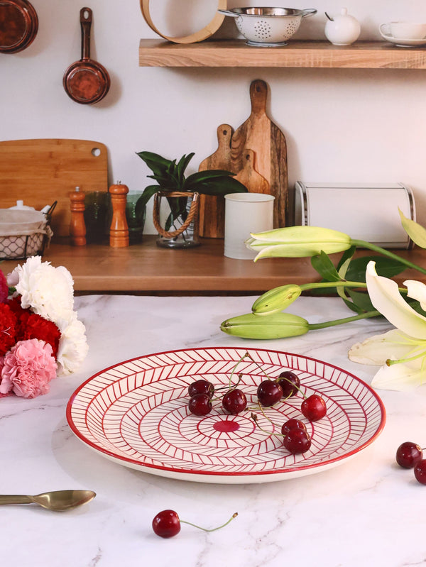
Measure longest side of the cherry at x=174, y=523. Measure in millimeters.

70 millimeters

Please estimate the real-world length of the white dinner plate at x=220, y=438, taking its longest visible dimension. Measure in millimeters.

315 millimeters

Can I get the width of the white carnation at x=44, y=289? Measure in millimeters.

77 millimeters

